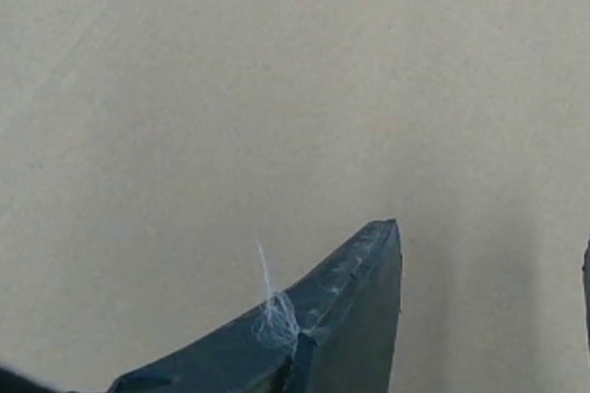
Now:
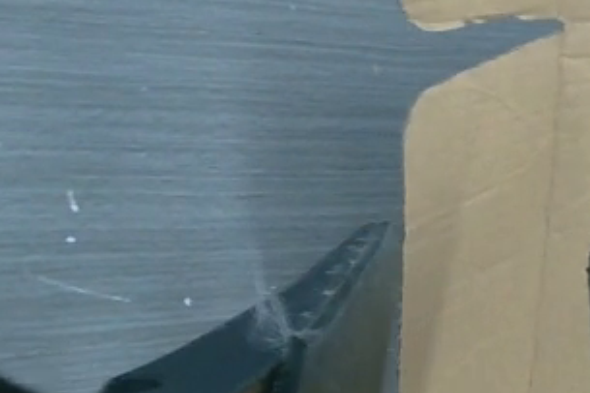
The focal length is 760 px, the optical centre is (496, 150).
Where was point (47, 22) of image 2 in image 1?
out of view
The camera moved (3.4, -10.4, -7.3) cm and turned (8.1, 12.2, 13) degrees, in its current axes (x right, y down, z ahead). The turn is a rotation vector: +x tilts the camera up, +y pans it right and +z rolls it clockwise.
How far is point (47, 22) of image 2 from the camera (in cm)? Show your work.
In image 1: out of view, so can't triangulate
Depth ≈ 35.7 cm
